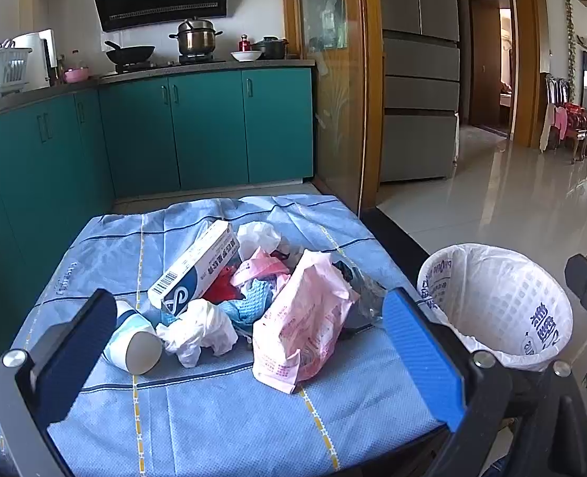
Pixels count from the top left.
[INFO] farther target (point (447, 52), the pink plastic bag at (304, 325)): point (447, 52)
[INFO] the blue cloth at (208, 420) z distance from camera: 256 mm
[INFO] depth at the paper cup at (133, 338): 277 mm
